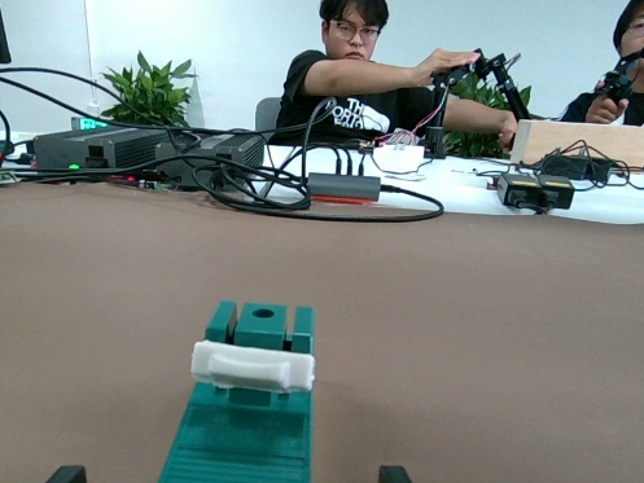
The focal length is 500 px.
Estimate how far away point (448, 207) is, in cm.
67.5
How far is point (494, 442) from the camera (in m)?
0.211
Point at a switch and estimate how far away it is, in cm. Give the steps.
Pixel: (244, 440)
Edges: (171, 447), (312, 456)
Size in pixels = sqrt((312 - 171)^2 + (456 - 447)^2) = 141 px
Real size: about 4.3 cm
Distance = focal length * real size / size in pixels = 500 * 4.3 / 141 = 15.2 cm
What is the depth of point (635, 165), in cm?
109.1
